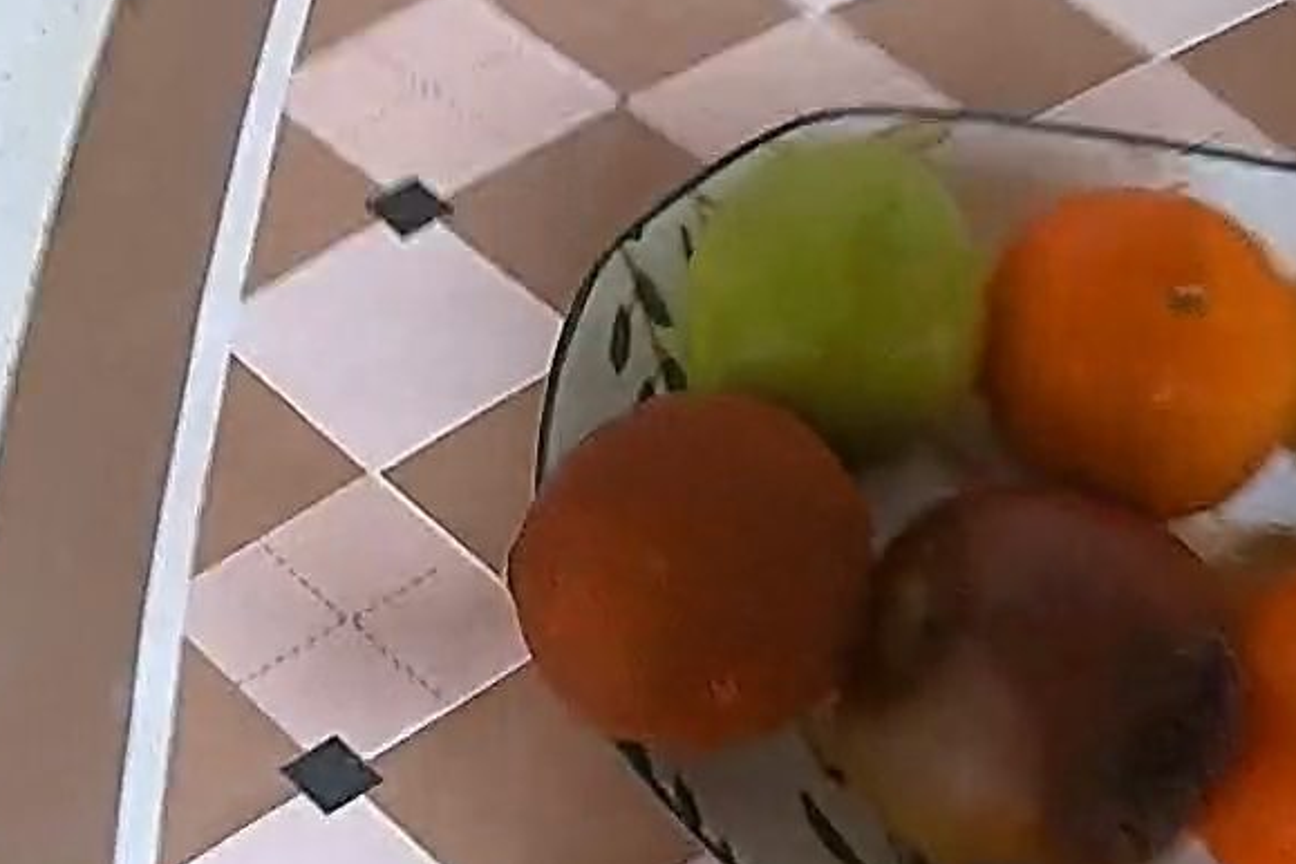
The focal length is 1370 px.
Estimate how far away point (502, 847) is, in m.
0.248
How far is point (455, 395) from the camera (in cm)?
26.8
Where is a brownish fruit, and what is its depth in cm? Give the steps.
Location: (1041, 710)
Edges: (864, 625), (1231, 756)
Span in pixels = √((1231 - 864)² + (756 - 625)²) = 390 px
Actual span ≈ 5.9 cm
Distance from the camera = focal length × actual span / span in pixels = 1370 × 5.9 / 390 = 20.7 cm
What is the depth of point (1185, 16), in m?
0.299
